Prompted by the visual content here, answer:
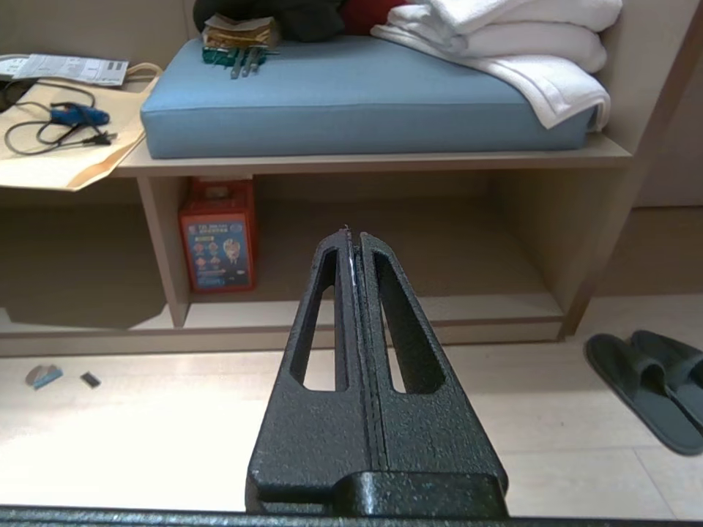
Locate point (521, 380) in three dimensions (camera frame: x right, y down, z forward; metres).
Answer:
(0.334, 0.230, 0.968)

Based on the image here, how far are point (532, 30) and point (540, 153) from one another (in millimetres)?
210

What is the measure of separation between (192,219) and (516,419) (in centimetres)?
71.5

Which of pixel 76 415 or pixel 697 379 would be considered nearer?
pixel 76 415

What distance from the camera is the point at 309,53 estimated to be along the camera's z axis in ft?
2.92

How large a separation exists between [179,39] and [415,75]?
601 mm

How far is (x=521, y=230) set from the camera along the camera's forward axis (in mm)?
1185

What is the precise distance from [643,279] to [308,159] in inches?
37.11

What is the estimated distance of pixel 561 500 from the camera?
77.5 cm

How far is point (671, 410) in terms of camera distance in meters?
0.91

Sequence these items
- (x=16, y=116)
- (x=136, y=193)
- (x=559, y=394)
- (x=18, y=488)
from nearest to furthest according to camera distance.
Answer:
1. (x=18, y=488)
2. (x=16, y=116)
3. (x=559, y=394)
4. (x=136, y=193)

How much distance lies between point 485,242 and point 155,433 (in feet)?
2.79

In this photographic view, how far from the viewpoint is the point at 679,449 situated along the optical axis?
2.811 ft

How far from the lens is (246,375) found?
933mm

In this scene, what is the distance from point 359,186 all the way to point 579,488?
0.85 m

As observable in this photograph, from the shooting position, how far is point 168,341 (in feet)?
3.09

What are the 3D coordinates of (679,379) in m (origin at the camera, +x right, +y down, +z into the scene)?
(0.608, 0.216, 0.932)

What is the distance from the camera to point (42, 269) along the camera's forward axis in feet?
3.40

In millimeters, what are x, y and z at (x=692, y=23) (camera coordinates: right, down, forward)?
(466, -329, 693)

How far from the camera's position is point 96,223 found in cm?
118.5

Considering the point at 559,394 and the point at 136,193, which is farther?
the point at 136,193

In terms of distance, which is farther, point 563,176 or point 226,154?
point 563,176

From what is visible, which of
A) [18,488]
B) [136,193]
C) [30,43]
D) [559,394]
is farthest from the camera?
[136,193]
